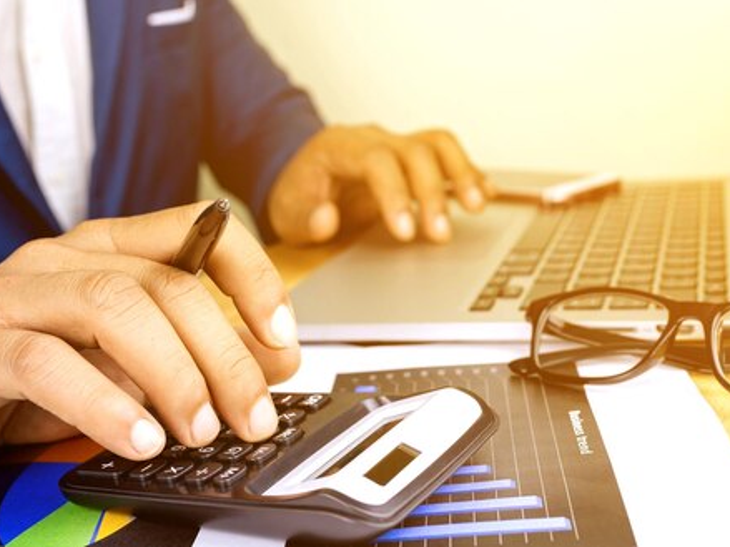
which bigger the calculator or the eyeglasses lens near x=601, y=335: the calculator
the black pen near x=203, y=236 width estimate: 0.010 meters
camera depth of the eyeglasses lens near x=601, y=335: 0.549 meters
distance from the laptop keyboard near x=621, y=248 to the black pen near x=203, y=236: 0.271 meters
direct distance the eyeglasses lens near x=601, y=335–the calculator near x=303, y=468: 0.154 meters
